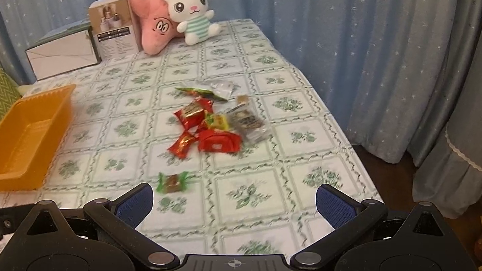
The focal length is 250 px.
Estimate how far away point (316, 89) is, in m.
1.062
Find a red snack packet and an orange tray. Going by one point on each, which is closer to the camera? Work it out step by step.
Red snack packet: at (179, 148), depth ≈ 38.0 cm
Orange tray: at (39, 120), depth ≈ 48.9 cm
Compare the depths: 38.0 < 48.9
Closer to the camera: red snack packet
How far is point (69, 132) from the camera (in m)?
0.454
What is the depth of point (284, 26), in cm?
92.8
